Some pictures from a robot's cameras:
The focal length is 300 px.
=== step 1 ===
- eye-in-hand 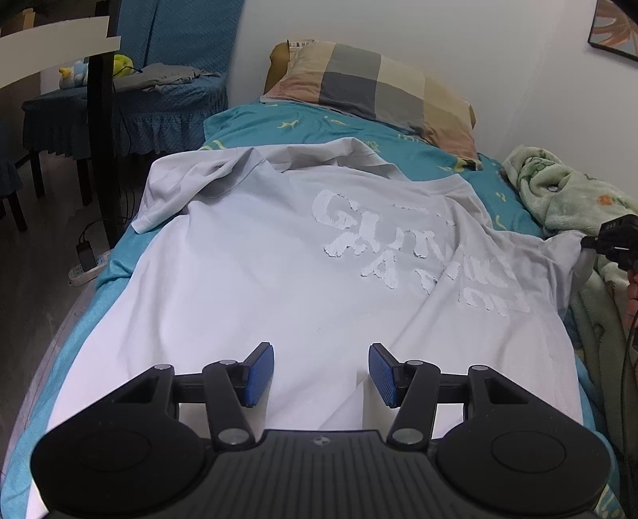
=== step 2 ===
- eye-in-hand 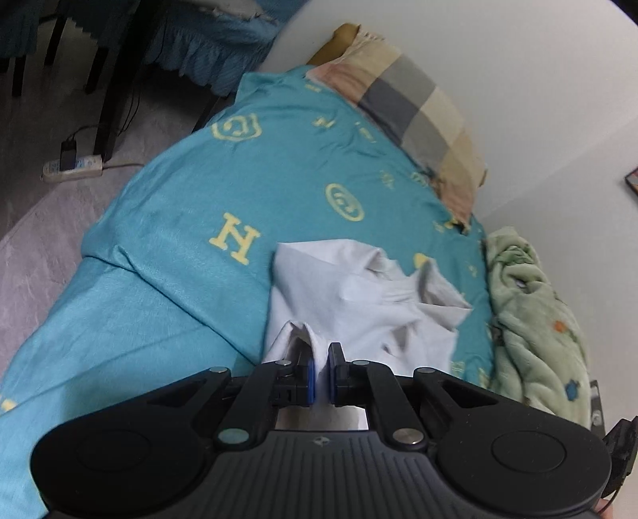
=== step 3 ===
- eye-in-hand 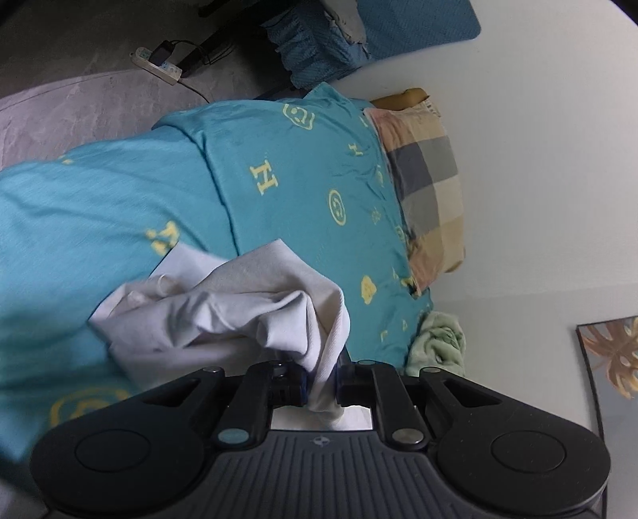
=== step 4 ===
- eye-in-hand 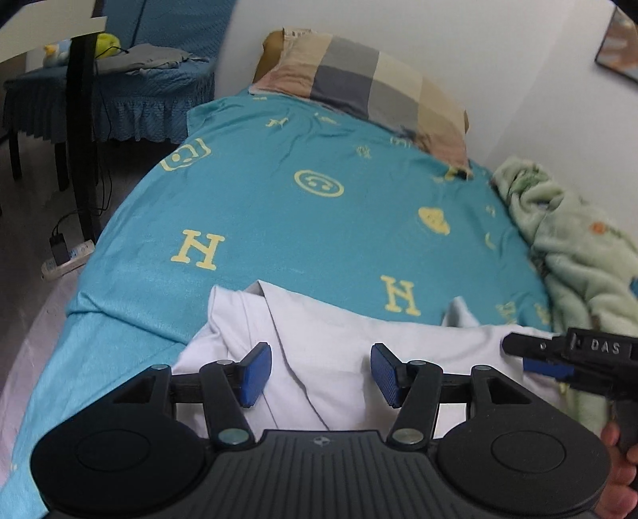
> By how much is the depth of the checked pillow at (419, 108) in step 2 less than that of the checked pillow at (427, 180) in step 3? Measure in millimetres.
207 mm
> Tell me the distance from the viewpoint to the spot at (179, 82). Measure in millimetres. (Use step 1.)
674 mm
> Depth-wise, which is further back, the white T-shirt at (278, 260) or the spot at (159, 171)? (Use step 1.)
the spot at (159, 171)
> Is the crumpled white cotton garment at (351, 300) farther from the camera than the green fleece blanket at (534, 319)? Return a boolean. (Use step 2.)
false
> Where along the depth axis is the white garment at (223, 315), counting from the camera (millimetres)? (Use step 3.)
130 mm
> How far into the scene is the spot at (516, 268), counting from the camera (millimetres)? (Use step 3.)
1347 mm
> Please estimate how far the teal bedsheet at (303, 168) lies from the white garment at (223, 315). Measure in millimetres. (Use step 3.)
427 mm
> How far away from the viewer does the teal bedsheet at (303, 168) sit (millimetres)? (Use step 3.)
500 mm
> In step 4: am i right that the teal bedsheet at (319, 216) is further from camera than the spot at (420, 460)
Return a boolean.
true
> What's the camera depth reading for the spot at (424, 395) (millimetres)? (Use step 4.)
79 mm
